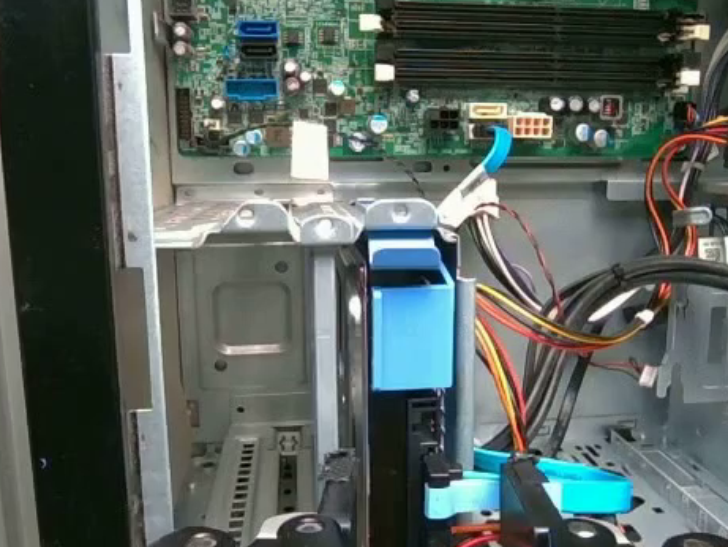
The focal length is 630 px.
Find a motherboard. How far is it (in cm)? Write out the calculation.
Position in the image: (406, 10)
Opposite edges: (168, 14), (694, 14)
Size in pixels = 694 − 168 = 526 px
True size ≈ 23.5 cm
Depth = focal length × true size / size in pixels = 630 × 23.5 / 526 = 28.1 cm
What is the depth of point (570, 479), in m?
0.167
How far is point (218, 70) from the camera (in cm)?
27.1
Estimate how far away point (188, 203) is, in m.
0.278
